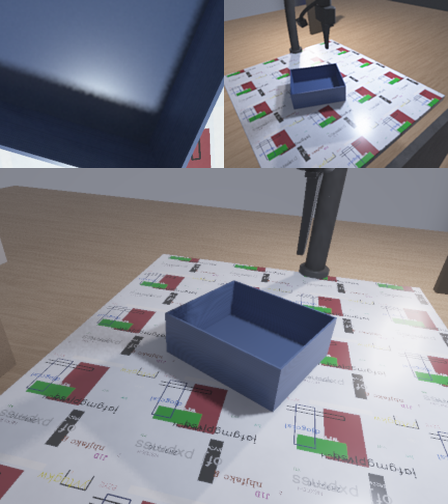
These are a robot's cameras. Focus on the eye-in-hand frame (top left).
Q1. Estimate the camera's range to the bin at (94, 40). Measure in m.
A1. approximately 0.335 metres

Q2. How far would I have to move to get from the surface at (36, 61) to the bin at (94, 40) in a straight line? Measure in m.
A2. approximately 0.056 metres

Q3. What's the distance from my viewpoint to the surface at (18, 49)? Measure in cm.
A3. approximately 33.0 centimetres

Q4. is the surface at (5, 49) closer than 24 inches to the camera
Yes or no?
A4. yes

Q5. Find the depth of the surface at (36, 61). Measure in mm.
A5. approximately 335 millimetres

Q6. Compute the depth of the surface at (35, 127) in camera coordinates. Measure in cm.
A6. approximately 31.7 centimetres

